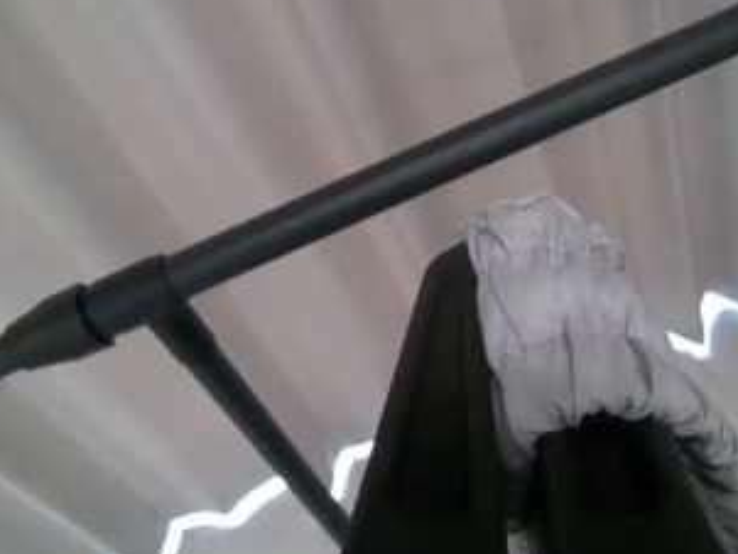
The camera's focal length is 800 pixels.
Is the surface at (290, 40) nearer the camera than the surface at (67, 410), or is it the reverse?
The surface at (290, 40).
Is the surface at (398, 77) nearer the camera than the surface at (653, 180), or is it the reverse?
The surface at (398, 77).
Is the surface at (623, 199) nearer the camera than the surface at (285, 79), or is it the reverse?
The surface at (285, 79).
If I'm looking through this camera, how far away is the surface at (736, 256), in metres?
About 1.49 m.
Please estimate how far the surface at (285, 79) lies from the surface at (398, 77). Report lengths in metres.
About 0.16 m.
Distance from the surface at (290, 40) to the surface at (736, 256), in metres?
About 0.97 m.
